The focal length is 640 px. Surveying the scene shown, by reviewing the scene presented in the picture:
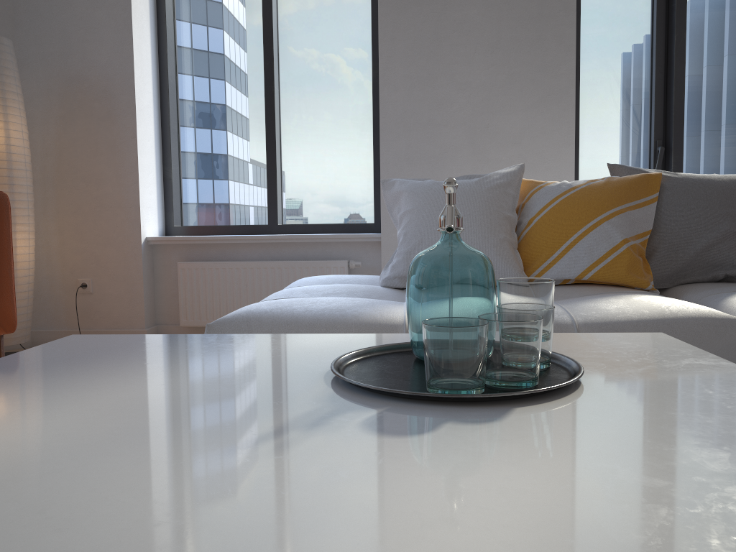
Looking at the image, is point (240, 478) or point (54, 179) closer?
point (240, 478)

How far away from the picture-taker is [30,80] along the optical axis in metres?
3.43

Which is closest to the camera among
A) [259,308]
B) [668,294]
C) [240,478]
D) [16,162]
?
[240,478]

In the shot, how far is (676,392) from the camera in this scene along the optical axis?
2.41ft

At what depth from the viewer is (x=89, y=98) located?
341 cm

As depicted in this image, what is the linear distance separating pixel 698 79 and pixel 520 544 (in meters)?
3.93

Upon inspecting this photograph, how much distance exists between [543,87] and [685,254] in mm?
1457

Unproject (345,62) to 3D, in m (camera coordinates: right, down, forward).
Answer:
(-0.13, -1.26, 3.77)

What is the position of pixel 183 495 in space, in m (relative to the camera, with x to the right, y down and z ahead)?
(-0.14, 0.16, 0.47)

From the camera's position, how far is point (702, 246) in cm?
210

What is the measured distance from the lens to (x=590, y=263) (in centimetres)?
205

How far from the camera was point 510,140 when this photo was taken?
3285 millimetres

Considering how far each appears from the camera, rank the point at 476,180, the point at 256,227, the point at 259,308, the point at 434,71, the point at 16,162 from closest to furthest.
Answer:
the point at 259,308 → the point at 476,180 → the point at 16,162 → the point at 434,71 → the point at 256,227

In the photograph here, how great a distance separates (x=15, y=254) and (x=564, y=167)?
8.94ft

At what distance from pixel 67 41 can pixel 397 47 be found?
1.76 metres

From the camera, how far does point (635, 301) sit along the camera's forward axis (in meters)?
1.66

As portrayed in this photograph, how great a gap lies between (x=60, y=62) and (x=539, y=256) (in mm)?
2773

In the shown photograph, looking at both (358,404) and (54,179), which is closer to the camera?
(358,404)

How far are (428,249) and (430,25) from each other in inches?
105

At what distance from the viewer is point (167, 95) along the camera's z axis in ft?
12.2

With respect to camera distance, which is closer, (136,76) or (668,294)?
(668,294)

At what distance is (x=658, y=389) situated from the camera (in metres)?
0.75

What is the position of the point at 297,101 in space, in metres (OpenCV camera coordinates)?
(-0.42, -1.04, 3.80)
